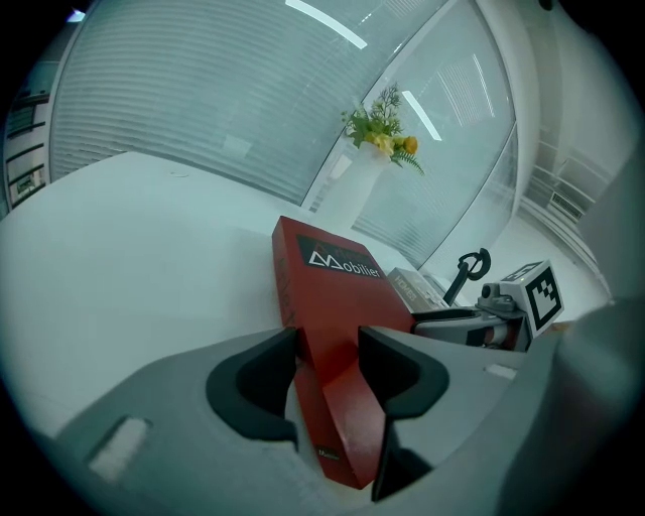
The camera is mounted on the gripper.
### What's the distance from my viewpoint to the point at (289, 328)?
9.2 centimetres

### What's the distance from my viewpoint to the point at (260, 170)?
38.0 centimetres

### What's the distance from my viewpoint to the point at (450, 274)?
153.7 centimetres

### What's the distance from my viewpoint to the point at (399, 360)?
5.5 centimetres

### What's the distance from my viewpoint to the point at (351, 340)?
10.2 centimetres

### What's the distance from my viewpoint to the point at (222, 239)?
18.8 centimetres

